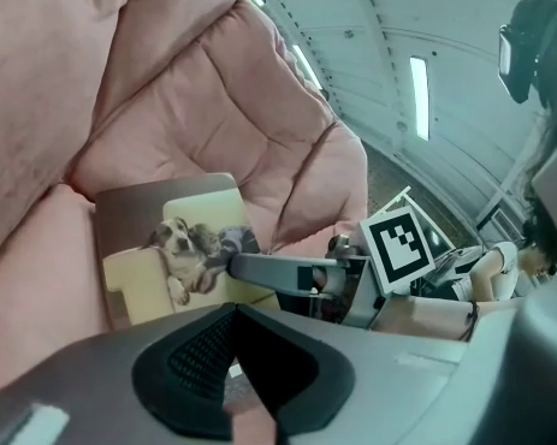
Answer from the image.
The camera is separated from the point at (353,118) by 425.5 cm.
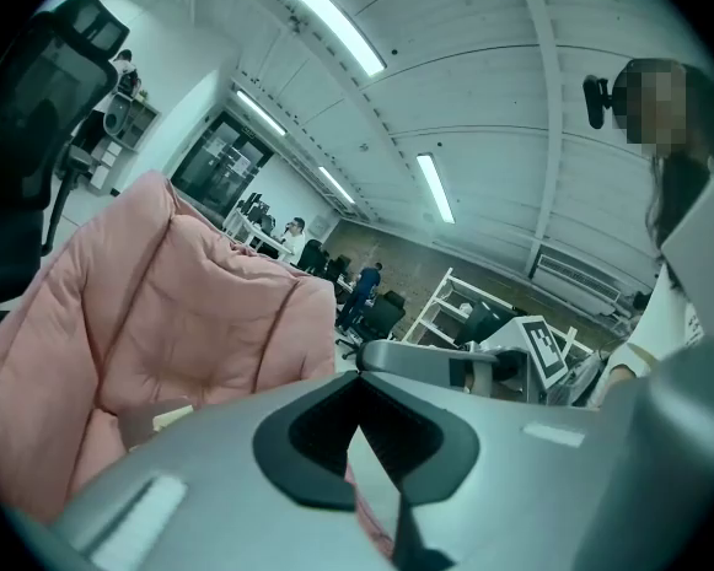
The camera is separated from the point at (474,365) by 13.3 cm.
